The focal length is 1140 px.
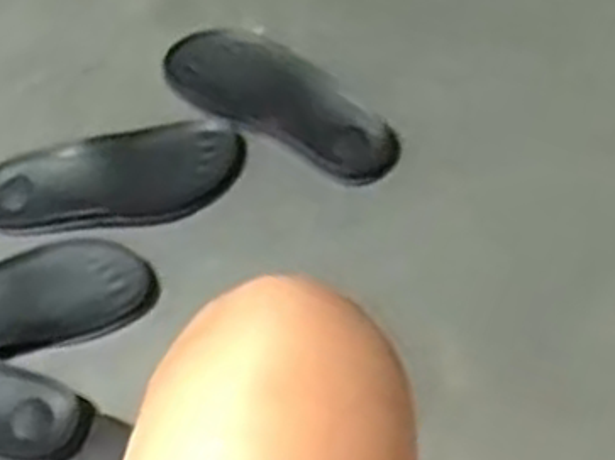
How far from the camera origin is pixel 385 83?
1.031 meters

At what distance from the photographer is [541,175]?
0.953 metres

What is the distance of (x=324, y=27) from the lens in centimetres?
107.4

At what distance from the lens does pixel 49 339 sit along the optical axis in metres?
0.928

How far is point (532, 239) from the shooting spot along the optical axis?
0.916 m

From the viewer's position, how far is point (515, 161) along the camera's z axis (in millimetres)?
965

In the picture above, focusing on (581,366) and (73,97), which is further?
(73,97)

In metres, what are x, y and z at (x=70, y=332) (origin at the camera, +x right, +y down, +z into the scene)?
(-0.193, 0.083, 0.931)

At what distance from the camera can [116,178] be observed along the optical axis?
1.002m

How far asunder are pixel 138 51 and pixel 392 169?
26.3 centimetres

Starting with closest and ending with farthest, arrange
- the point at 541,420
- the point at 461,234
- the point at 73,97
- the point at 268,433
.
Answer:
the point at 268,433
the point at 541,420
the point at 461,234
the point at 73,97

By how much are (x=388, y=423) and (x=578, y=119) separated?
0.597 m

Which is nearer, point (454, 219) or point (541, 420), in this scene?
point (541, 420)

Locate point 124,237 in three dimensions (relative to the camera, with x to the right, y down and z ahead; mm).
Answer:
(-155, 6, 970)

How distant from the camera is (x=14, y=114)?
1044 mm

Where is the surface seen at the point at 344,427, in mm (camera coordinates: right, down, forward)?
(14, 72, 421)

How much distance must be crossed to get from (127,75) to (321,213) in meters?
0.228

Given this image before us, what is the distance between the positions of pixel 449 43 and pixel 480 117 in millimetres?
93

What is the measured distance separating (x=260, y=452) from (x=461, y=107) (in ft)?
2.116

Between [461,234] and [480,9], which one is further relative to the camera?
[480,9]

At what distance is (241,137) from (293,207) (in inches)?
3.25

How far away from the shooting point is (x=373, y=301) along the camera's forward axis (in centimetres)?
93.8

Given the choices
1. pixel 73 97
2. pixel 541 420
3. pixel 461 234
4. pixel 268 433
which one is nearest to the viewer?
pixel 268 433
